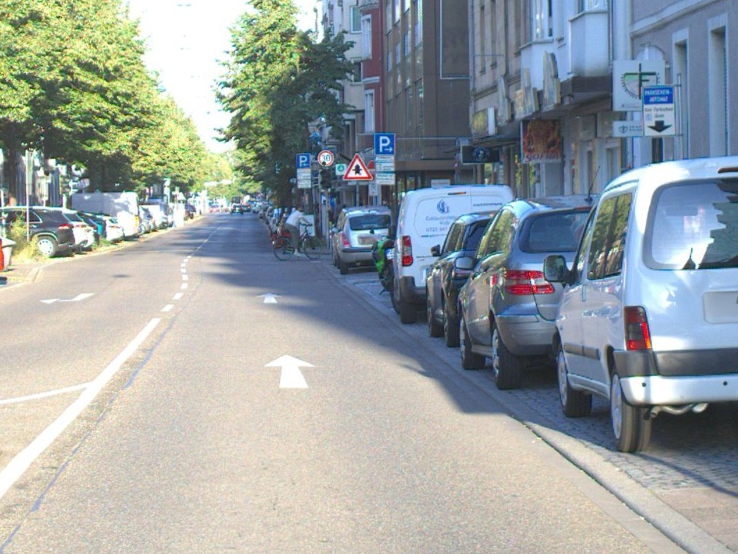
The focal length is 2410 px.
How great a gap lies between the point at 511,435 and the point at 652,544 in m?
5.58

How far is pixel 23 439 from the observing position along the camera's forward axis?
52.7ft

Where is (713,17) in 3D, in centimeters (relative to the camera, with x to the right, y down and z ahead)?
(505, -379, 3557)

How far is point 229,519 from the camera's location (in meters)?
12.1

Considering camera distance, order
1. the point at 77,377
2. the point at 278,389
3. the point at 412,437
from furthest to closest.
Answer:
1. the point at 77,377
2. the point at 278,389
3. the point at 412,437

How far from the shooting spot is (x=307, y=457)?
15.3 m

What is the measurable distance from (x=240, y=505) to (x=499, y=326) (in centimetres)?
913

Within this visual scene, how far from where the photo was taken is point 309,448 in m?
15.8

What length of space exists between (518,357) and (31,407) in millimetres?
4179

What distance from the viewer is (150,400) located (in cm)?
1965

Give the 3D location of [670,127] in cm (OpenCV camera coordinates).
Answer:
(436, -215, 3501)

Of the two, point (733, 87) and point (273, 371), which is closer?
point (273, 371)

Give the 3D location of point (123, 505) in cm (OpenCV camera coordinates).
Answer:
(-129, 119, 1268)

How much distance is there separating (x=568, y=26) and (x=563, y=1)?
578 mm

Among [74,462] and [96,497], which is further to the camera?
[74,462]

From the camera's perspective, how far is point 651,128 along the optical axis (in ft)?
123

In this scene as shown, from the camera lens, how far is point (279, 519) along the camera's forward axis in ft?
39.9

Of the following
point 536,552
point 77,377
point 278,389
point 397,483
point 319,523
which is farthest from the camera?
point 77,377

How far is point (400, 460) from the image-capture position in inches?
596

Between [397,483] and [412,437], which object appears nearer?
[397,483]

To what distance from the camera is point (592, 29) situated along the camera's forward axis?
44.5 meters

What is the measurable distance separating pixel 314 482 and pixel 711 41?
22.9m

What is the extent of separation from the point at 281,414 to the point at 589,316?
9.11ft
